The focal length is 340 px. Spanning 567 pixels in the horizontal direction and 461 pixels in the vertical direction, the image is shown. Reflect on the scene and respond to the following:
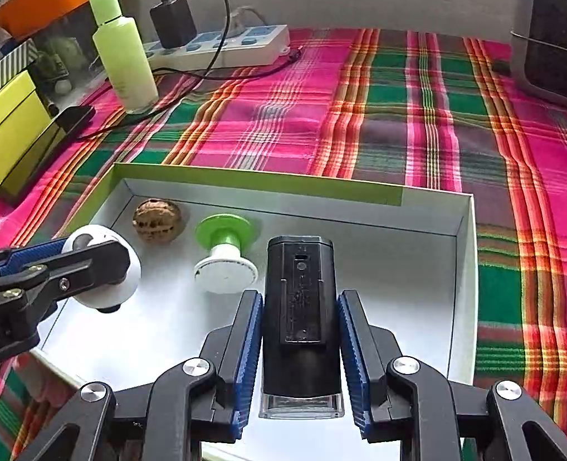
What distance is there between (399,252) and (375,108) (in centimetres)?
14.5

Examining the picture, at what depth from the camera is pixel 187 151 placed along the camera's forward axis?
278 mm

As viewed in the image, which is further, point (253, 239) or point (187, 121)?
point (187, 121)

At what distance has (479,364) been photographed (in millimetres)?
136

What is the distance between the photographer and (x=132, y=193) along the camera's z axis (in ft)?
0.829

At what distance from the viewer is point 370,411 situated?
69 mm

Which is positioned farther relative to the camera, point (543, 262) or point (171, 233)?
point (171, 233)

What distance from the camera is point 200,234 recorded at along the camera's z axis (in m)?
0.184

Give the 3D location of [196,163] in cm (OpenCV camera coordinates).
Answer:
(-7.0, -5.4, 26.6)

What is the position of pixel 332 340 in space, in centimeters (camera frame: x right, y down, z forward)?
(1.5, 3.5, 10.4)

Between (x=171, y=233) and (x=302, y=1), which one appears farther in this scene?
(x=302, y=1)

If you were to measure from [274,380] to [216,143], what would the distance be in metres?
0.222

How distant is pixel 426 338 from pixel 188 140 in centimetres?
24.5

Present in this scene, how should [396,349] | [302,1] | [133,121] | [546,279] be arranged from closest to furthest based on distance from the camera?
[396,349] < [546,279] < [133,121] < [302,1]

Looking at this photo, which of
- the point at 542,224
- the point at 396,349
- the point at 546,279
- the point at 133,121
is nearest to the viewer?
the point at 396,349

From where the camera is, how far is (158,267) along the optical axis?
20.7cm

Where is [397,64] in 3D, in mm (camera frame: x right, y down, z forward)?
(120, -176, 320)

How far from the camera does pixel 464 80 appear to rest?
0.285 metres

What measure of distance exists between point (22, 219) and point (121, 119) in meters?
0.162

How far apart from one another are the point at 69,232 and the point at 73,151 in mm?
184

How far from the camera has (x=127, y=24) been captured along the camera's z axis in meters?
0.281

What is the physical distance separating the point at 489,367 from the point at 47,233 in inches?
13.31

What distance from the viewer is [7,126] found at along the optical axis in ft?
1.119
